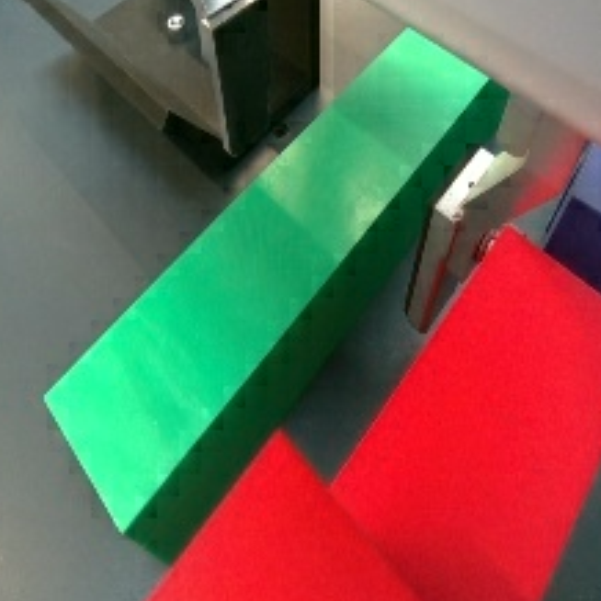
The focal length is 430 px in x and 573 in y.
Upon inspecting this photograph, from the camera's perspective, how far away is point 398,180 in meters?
0.136

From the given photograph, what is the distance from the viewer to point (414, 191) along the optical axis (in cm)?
14.6

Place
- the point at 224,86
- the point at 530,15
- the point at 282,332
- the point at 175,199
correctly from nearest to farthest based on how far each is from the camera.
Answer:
1. the point at 530,15
2. the point at 282,332
3. the point at 224,86
4. the point at 175,199

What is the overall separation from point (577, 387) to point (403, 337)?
84mm

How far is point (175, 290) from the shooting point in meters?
0.123

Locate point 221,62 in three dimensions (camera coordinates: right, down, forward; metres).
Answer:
(-0.026, -0.059, 0.141)

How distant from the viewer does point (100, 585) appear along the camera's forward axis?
0.125m

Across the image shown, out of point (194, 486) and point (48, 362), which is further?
point (48, 362)

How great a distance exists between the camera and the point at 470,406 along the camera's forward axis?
0.070 m

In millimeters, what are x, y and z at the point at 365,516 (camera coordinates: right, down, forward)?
(10, 24, 64)

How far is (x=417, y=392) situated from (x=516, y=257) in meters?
0.031

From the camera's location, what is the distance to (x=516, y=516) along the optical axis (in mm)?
63

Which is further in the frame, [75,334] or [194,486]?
[75,334]

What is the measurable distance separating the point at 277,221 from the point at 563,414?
0.086 m

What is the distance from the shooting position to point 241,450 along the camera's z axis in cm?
12.8

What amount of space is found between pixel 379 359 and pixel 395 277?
0.028 metres

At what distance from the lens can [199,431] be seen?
10.5 cm

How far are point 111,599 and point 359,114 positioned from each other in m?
0.139

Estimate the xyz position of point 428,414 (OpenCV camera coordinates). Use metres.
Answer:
(0.021, 0.014, 0.070)

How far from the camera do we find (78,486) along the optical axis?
0.452ft

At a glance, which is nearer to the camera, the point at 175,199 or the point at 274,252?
the point at 274,252

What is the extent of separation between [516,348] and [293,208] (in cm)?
7.6

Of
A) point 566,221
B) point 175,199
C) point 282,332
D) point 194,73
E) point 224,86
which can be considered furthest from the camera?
point 194,73
